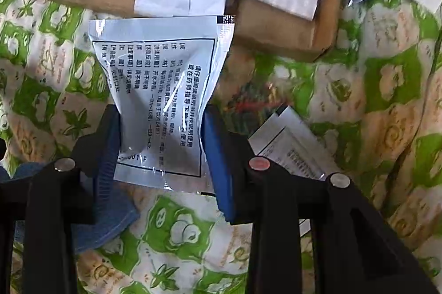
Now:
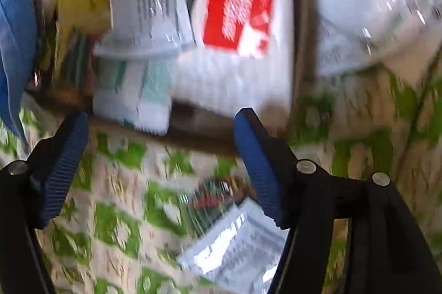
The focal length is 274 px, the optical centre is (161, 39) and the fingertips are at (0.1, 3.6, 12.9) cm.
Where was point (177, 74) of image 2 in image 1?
out of view
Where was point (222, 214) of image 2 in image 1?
[262, 122]
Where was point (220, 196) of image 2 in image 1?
[259, 103]
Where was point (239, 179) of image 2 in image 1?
[277, 88]
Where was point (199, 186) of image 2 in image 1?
[238, 92]
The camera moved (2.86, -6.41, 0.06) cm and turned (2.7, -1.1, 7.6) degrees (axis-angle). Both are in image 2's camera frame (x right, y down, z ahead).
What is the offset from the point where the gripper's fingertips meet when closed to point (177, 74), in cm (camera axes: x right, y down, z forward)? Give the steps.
In image 1: out of view, so can't triangulate
Estimated depth ≈ 16.7 cm
Right of the camera = (x − centre x) × depth ÷ focal length = (177 − 161) × 16.7 ÷ 274 = 1.0 cm
Down from the camera = (y − centre y) × depth ÷ focal length = (74 − 39) × 16.7 ÷ 274 = 2.1 cm
From the fingertips = (right, down, depth) − fingertips = (1.0, 2.1, 16.7) − (0.1, 3.6, 12.9) = (0.9, -1.5, 3.8) cm
Between the fingers? no
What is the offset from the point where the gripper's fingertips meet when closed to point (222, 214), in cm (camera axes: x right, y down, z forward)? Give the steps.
In image 1: (262, 122)
Lens distortion: too large to triangulate
Estimated depth ≈ 14.6 cm
Right of the camera ≈ 3.9 cm
Down from the camera ≈ 11.2 cm
From the fingertips = (right, down, depth) − fingertips = (3.9, 11.2, 14.6) − (0.1, 3.6, 12.9) = (3.8, 7.6, 1.7) cm
Between the fingers? no
